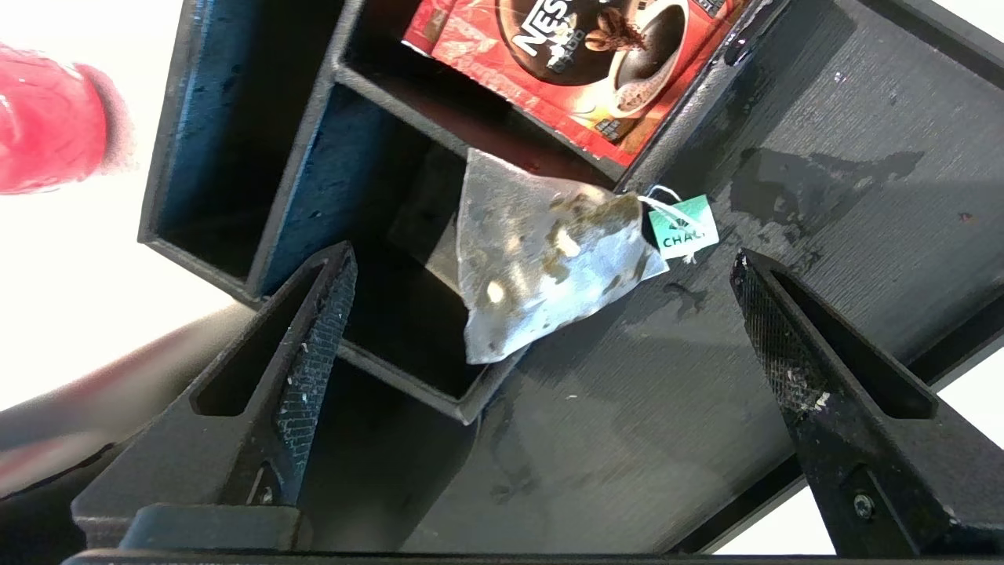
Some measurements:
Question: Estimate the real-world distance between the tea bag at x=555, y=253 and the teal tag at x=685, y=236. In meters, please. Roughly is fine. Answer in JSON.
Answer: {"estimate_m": 0.10}

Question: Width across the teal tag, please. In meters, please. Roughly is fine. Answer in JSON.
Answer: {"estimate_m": 0.02}

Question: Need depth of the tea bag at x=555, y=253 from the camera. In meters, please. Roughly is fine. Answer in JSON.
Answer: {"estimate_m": 0.11}

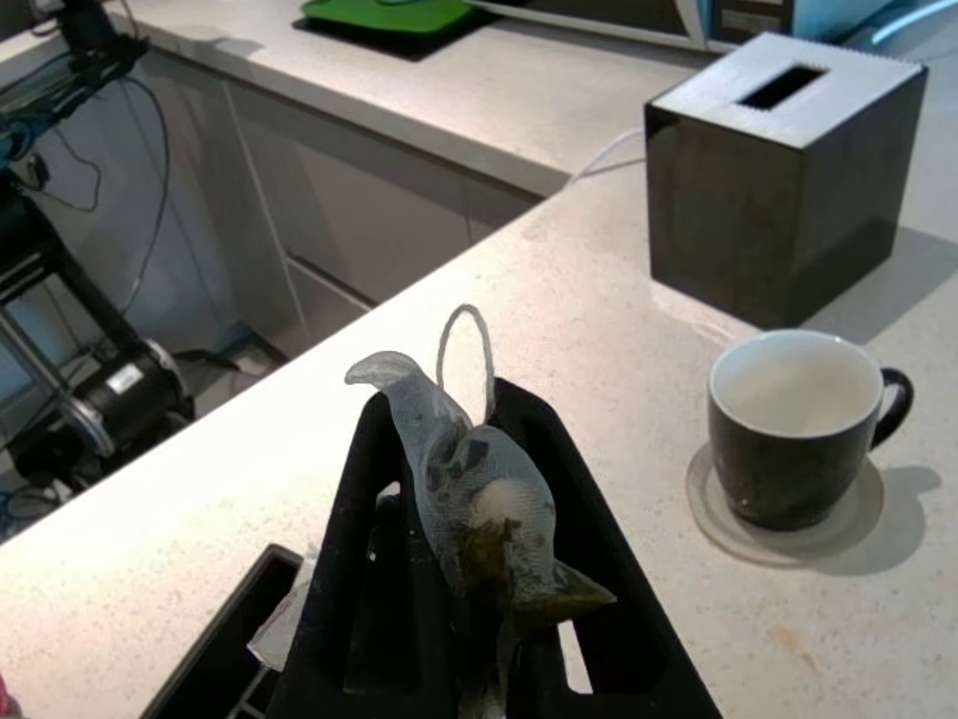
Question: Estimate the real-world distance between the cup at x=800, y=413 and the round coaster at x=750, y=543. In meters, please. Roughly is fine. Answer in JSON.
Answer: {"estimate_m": 0.09}

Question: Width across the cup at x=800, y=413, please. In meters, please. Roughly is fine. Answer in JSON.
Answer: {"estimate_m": 0.10}

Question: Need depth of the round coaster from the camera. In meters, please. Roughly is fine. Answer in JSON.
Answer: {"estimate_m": 0.55}

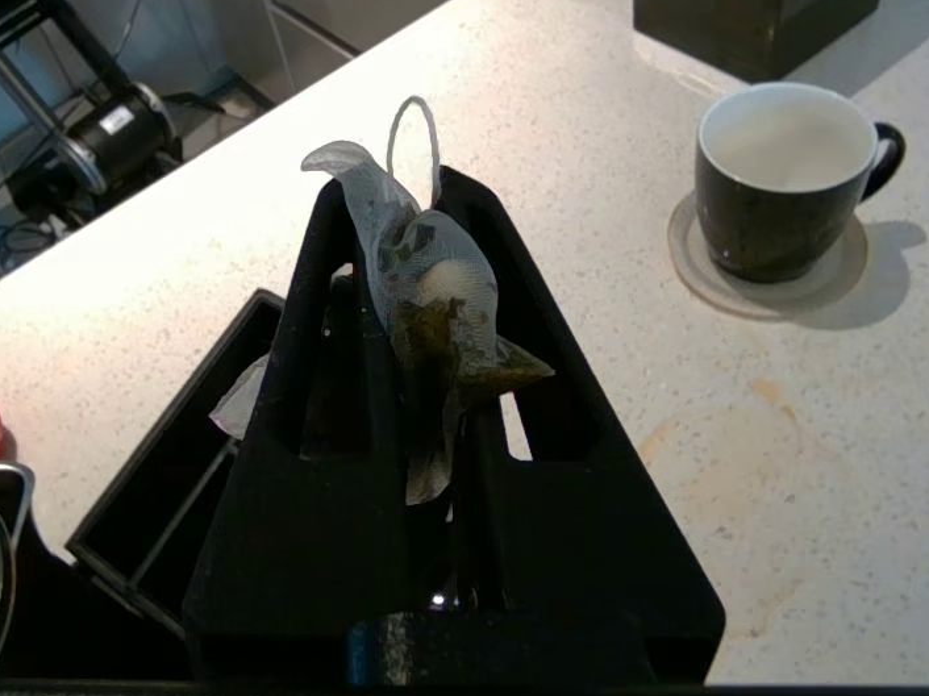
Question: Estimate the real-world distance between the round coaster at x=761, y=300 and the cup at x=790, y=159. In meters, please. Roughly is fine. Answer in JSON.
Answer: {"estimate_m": 0.09}

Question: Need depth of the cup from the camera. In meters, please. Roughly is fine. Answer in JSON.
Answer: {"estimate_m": 0.47}

